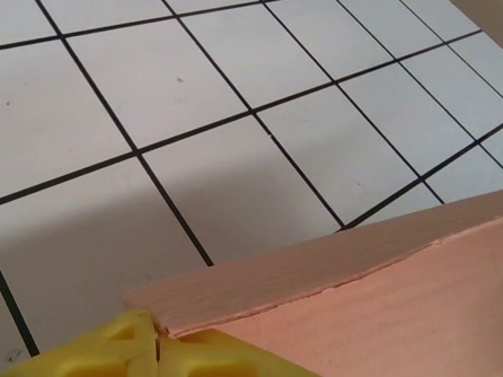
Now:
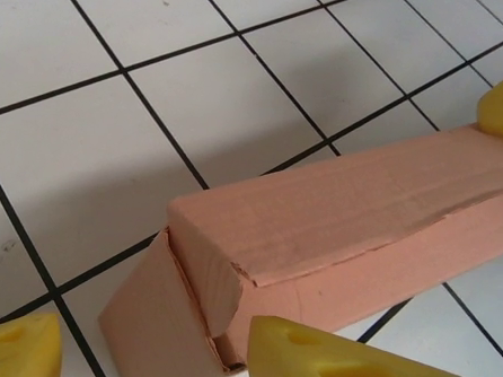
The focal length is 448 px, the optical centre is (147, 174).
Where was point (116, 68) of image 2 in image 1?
[130, 149]
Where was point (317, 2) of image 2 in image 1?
[328, 79]
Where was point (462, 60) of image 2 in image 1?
[472, 139]
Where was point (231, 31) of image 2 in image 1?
[245, 109]
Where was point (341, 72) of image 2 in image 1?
[355, 153]
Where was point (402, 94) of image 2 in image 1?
[416, 176]
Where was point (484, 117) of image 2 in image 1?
out of view
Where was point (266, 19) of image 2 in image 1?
[280, 97]
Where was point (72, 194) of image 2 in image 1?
[84, 294]
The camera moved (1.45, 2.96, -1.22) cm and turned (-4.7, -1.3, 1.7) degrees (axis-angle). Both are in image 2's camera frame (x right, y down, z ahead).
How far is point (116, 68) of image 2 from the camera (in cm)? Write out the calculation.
In image 1: (130, 149)
Lens distortion: small
Without the rotation = (130, 149) rotated by (4.7, 1.3, -1.7) degrees = (139, 112)
Disparity in y = 112 - 68 = 44 px
Pixels from centre = 112 - 174 = -62 px
Depth = (focal length * move down - pixels from centre * move ahead) / disparity = (448 * 2.96 - (-62) * (-1.22)) / 44 = (1326.08 - 75.64) / 44 = 1250.44 / 44 = 28.4 cm
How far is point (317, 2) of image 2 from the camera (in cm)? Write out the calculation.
In image 1: (328, 79)
Lens distortion: small
Without the rotation = (328, 79) rotated by (4.7, 1.3, -1.7) degrees = (340, 33)
Disparity in y = 33 - 2 = 31 px
Pixels from centre = 33 - 174 = -141 px
Depth = (focal length * move down - pixels from centre * move ahead) / disparity = (448 * 2.96 - (-141) * (-1.22)) / 31 = (1326.08 - 172.02) / 31 = 1154.06 / 31 = 37.2 cm
